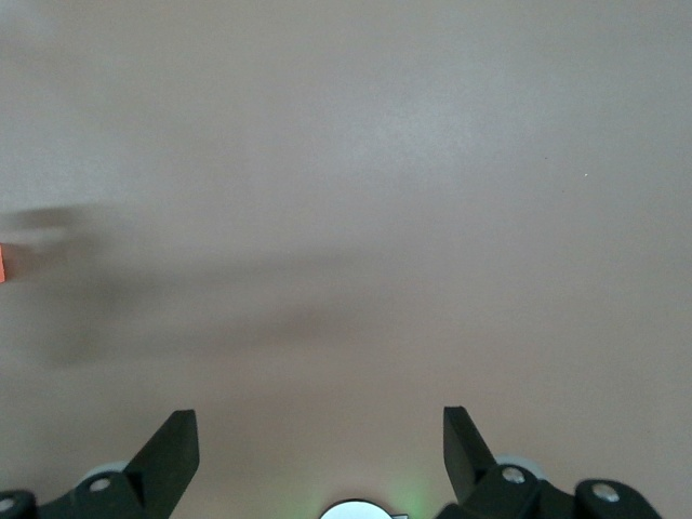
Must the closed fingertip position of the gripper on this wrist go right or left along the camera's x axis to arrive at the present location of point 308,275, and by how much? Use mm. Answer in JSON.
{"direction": "left", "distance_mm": 52}

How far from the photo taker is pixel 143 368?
698 mm

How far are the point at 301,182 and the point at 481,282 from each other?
320 millimetres

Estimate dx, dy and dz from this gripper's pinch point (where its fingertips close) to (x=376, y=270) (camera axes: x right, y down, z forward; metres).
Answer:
(0.055, -0.045, 0.493)

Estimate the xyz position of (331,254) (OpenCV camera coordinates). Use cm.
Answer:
(-2.7, -1.0, 65.3)

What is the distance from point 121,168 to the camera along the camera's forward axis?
0.64 metres

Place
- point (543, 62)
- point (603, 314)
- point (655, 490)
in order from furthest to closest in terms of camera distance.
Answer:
1. point (655, 490)
2. point (603, 314)
3. point (543, 62)

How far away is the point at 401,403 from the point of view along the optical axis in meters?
0.70

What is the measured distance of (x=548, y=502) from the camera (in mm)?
100

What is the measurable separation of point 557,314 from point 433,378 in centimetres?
22.4

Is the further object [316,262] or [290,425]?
[290,425]

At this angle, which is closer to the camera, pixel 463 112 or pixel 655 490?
pixel 463 112

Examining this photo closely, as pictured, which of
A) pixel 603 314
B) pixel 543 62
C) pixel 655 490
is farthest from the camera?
pixel 655 490

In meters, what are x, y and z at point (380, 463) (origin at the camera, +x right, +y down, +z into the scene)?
(0.054, 0.350, 0.721)

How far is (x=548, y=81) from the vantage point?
59.7cm

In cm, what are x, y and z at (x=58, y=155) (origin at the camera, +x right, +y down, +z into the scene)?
(-44.3, -16.2, 63.3)

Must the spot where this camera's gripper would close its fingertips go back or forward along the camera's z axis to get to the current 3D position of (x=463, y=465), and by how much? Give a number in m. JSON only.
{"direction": "back", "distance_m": 0.041}

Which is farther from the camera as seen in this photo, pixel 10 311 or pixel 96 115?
pixel 10 311

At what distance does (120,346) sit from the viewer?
2.269 feet

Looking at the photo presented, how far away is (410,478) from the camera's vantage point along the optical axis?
0.73 meters

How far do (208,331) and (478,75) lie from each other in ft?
1.88

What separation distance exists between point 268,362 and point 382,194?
1.083 feet

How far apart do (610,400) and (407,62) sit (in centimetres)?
63.1

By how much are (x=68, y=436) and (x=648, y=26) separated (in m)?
1.12

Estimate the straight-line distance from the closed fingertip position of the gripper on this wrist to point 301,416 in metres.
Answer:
0.59

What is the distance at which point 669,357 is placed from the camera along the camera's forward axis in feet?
2.20

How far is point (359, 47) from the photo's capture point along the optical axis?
23.43 inches
